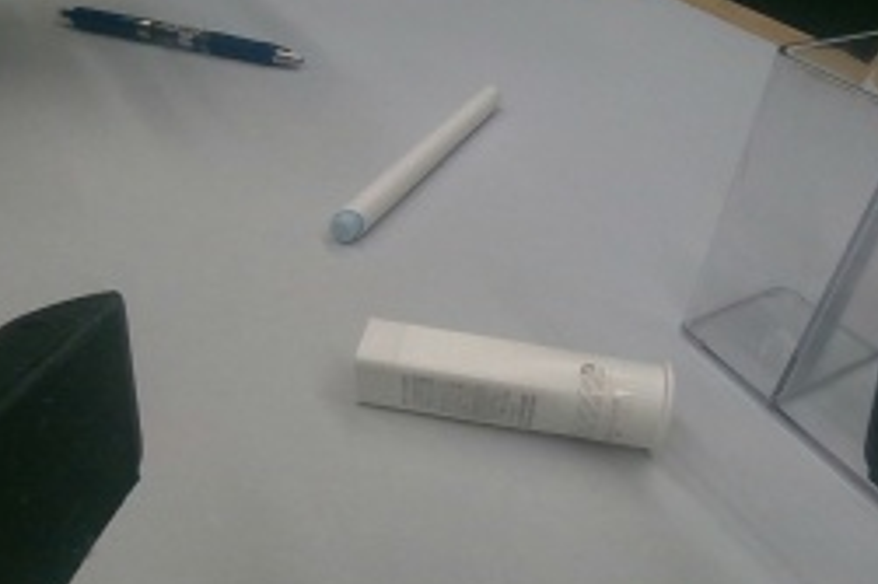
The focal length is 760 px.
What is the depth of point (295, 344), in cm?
24.5
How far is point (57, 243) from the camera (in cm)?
27.6
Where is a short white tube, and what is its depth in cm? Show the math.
Pixel: (439, 372)
Edges: (360, 360), (670, 409)
Apparent span = √((670 − 360)² + (409 − 360)²) = 314 px
Actual span ≈ 8.6 cm
Distance from the camera = focal length × actual span ÷ apparent span = 760 × 8.6 ÷ 314 = 20.8 cm
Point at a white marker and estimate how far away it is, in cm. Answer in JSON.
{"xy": [411, 169], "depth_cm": 32.0}
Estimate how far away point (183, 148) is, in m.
0.339
